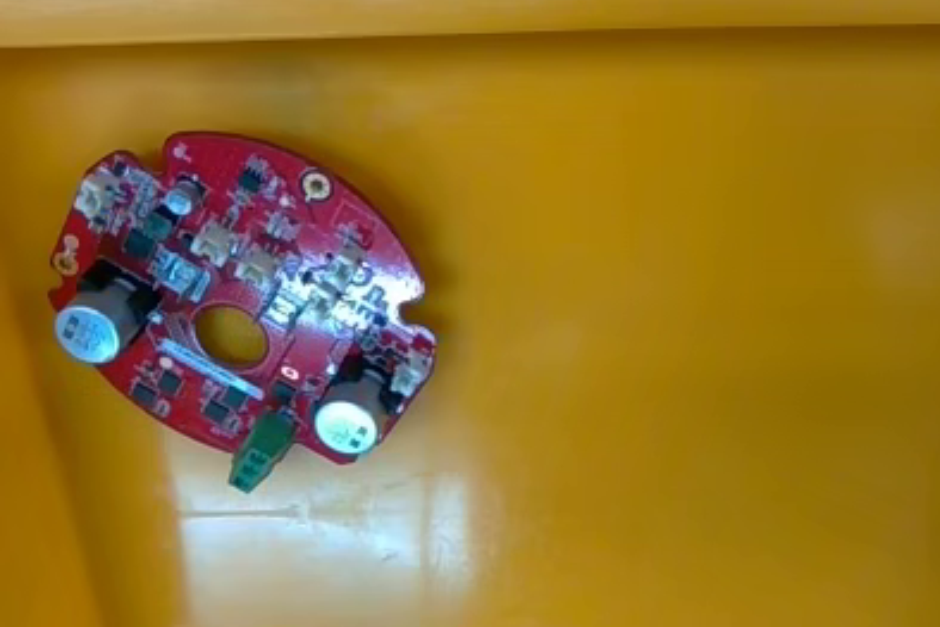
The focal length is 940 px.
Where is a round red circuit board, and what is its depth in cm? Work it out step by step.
Position in the image: (239, 308)
Edge pixels: (72, 210), (422, 385)
Apparent size = sqrt((422 - 72)^2 + (385 - 210)^2) = 391 px
Real size ≈ 9.0 cm
Distance from the camera = focal length * real size / apparent size = 940 * 9.0 / 391 = 21.6 cm
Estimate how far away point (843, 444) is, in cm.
25.3
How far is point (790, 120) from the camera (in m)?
0.22
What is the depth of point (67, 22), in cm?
14.6
